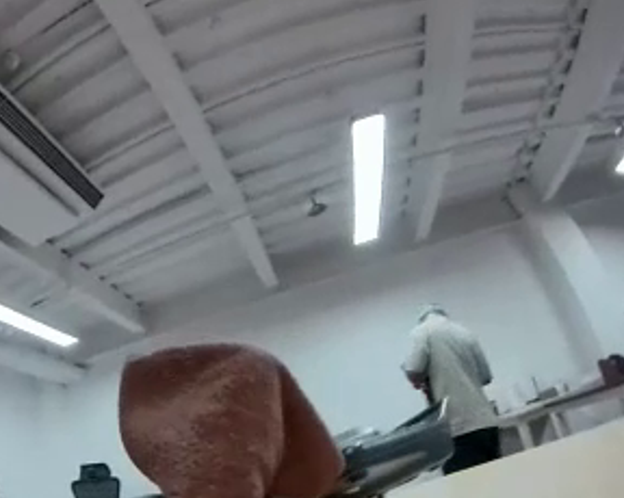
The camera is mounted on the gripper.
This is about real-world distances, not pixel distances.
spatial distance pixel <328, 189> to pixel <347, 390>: 200 centimeters
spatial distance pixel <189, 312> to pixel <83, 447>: 231 centimeters
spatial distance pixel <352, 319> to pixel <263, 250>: 123 centimeters
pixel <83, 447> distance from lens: 292 centimeters
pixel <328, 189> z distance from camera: 329 centimeters
